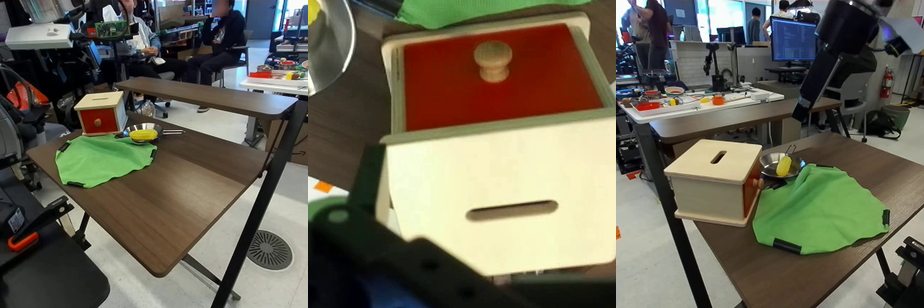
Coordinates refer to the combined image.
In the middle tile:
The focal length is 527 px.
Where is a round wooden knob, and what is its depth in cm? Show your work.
Position in the image: (494, 61)
Endpoints: (493, 41), (493, 82)
Apparent span = 82 - 41 = 41 px
Actual span ≈ 2.6 cm
Distance = focal length · actual span / apparent span = 527 · 2.6 / 41 = 33.4 cm
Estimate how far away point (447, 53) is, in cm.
36.5
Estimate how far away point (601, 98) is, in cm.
32.2
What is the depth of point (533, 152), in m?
0.323
